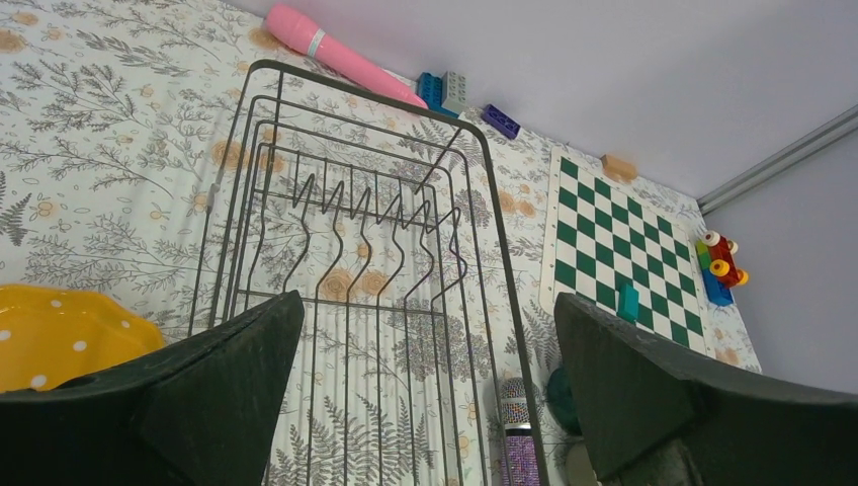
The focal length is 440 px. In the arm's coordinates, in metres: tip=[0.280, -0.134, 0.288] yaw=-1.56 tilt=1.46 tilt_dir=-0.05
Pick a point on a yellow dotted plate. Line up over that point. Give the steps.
Yellow dotted plate: at (70, 334)
Spot straight below the gripper: (275, 432)
Offset right in the image ≈ -0.161 m
Offset up in the image ≈ 0.054 m
Image right, in the arm's axes = (cos(yaw), sin(yaw)) = (cos(-1.56), sin(-1.56)) = (0.011, -1.000)
Image up, in the arm's axes = (-sin(yaw), cos(yaw)) = (1.000, 0.011)
Move = offset right * image right + offset up * image up = -0.161 * (0.011, -1.000) + 0.054 * (1.000, 0.011) = (0.052, 0.162) m
Goal = tip + move = (0.280, -0.134) + (0.052, 0.162) = (0.332, 0.028) m
Distance to move = sqrt(0.052^2 + 0.162^2) = 0.170 m
Lined up to begin with (within 0.02 m)? 0.170 >= 0.02, so no
